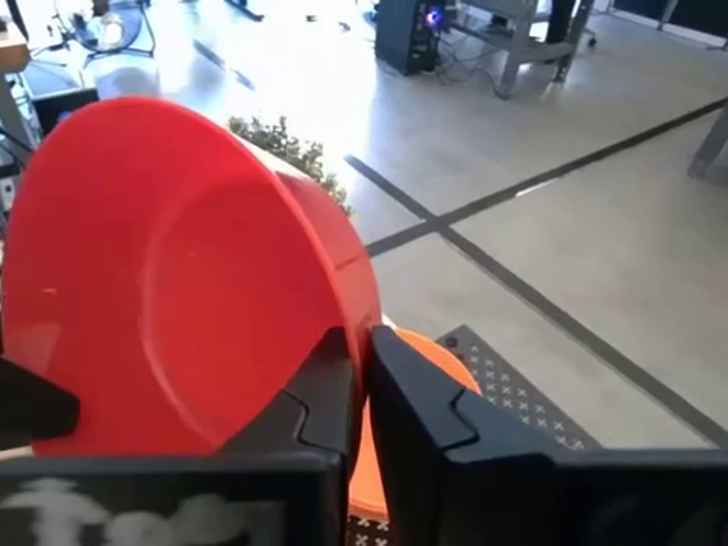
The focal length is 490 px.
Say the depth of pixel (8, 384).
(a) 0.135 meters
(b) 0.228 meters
(a)
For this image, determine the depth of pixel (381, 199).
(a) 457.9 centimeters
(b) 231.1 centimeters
(b)
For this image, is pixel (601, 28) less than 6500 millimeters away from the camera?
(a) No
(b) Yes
(b)
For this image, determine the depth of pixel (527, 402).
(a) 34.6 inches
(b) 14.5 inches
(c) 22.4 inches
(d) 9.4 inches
(b)
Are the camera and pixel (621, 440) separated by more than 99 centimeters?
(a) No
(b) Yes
(b)
